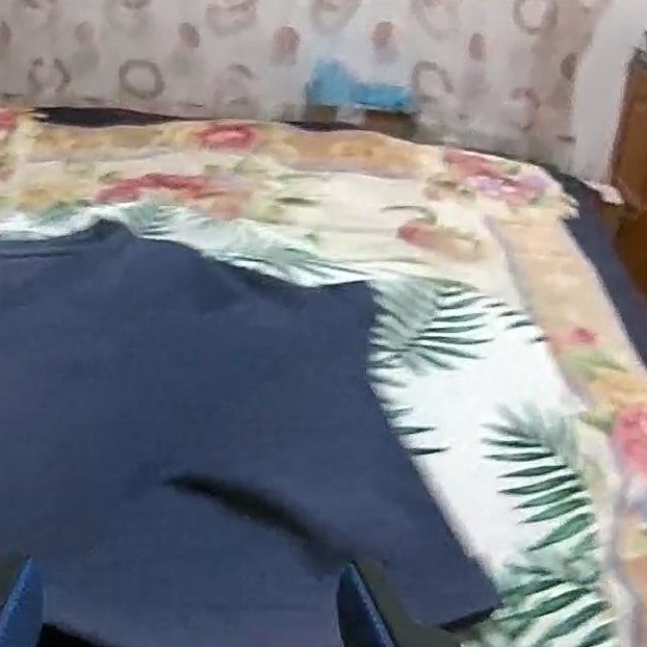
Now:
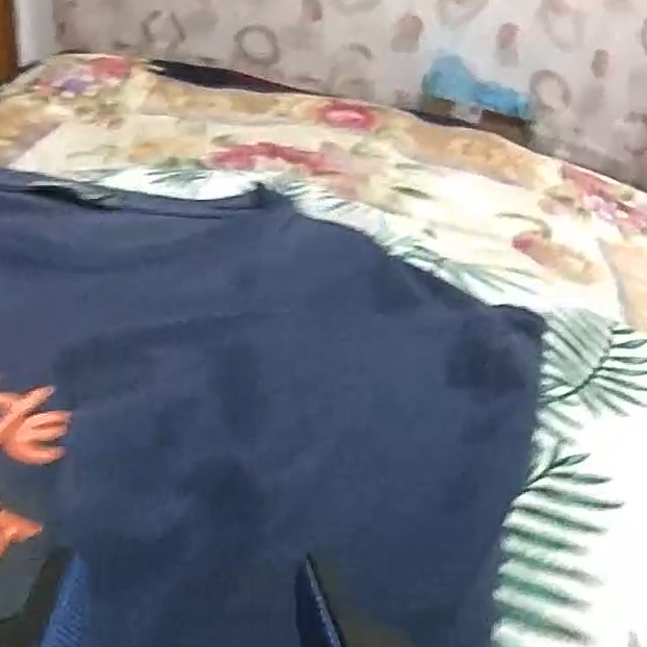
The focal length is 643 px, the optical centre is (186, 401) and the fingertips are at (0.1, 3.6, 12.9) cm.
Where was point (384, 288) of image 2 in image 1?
[205, 293]
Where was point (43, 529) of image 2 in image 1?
out of view
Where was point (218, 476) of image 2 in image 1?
[82, 481]
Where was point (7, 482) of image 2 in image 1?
out of view
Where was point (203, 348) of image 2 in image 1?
[51, 370]
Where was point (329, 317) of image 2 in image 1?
[157, 327]
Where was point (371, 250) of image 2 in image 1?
[191, 259]
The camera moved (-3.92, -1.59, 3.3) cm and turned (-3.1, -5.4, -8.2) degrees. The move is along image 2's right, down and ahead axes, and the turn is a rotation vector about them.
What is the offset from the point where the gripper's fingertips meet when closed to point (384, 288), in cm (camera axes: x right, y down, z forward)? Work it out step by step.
In image 1: (205, 293)
Lens distortion: too large to triangulate
Depth ≈ 26.9 cm
Right of the camera ≈ 8.6 cm
Down from the camera ≈ -4.9 cm
From the fingertips = (right, down, depth) - fingertips = (8.6, -4.9, 26.9) - (0.1, 3.6, 12.9) = (8.5, -8.5, 14.0) cm
Would the fingertips close on that exact spot? no
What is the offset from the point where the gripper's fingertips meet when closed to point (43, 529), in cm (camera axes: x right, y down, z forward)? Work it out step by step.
In image 1: out of view, so can't triangulate
Depth ≈ 19.0 cm
Right of the camera ≈ -4.4 cm
Down from the camera ≈ 3.9 cm
From the fingertips = (right, down, depth) - fingertips = (-4.4, 3.9, 19.0) - (0.1, 3.6, 12.9) = (-4.5, 0.3, 6.1) cm
Would the fingertips close on that exact spot? no
